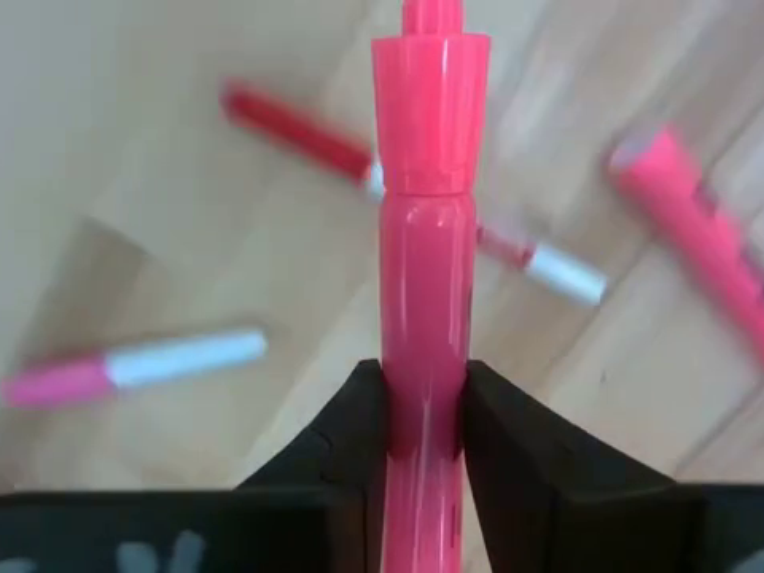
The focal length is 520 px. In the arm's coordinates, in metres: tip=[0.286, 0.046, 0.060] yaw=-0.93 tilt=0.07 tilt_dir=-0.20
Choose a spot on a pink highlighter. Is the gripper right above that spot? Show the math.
Pink highlighter: pixel (432, 61)
Spot straight below the gripper: (422, 376)
Gap right in the image ≈ -0.003 m
Gap up in the image ≈ 0.060 m
Image right, in the arm's axes = (cos(yaw), sin(yaw)) = (cos(-0.93), sin(-0.93)) = (0.598, -0.802)
Image up, in the arm's axes = (-sin(yaw), cos(yaw)) = (0.802, 0.598)
Move = gap right · image right + gap up · image up = -0.003 · (0.598, -0.802) + 0.060 · (0.802, 0.598) = (0.046, 0.038) m
Goal = tip + move = (0.286, 0.046) + (0.046, 0.038) = (0.332, 0.084) m
Length of the move = √(0.046² + 0.038²) = 0.060 m
Lined up (within 0.02 m)? 0.060 ≥ 0.02, so no
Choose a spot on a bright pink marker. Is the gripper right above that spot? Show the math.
Bright pink marker: pixel (654, 172)
Spot straight below the gripper: (422, 376)
Gap right in the image ≈ 0.078 m
Gap up in the image ≈ 0.037 m
Image right, in the arm's axes = (cos(yaw), sin(yaw)) = (cos(-0.93), sin(-0.93)) = (0.598, -0.802)
Image up, in the arm's axes = (-sin(yaw), cos(yaw)) = (0.802, 0.598)
Move = gap right · image right + gap up · image up = 0.078 · (0.598, -0.802) + 0.037 · (0.802, 0.598) = (0.076, -0.040) m
Goal = tip + move = (0.286, 0.046) + (0.076, -0.040) = (0.362, 0.006) m
Length of the move = √(0.076² + (-0.040)²) = 0.086 m
Lined up (within 0.02 m)? 0.086 ≥ 0.02, so no
